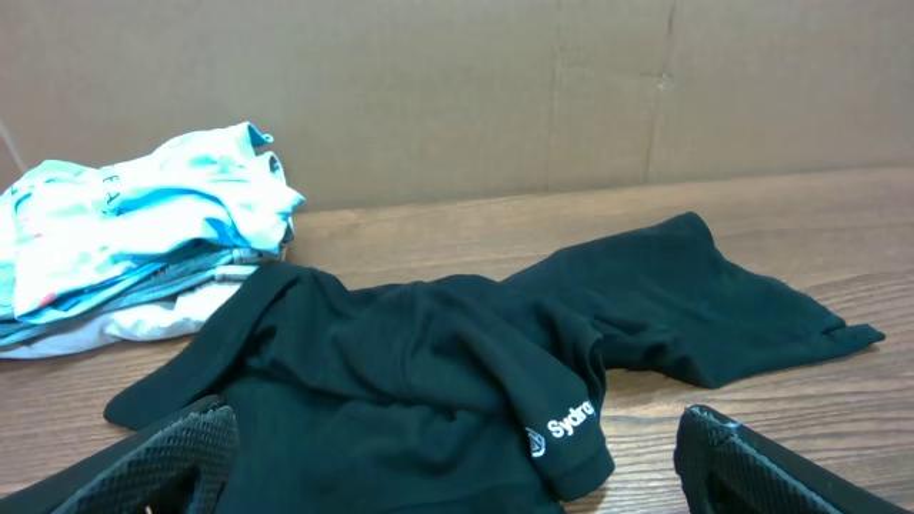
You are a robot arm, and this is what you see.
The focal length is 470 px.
- The black fabric located at (392,384) sideways from the fingers: how far?
- 1.7 inches to the left
- What lateral offset separates the cloth located at (103,219) from the gripper's fingertips?
- 11.9 inches to the left
- Given the gripper's current pointing direction, how far ahead of the fingertips is the cloth located at (103,219)?
- 11.6 inches
- How far back from the lens is the black fabric located at (392,384)?
- 12.1 inches
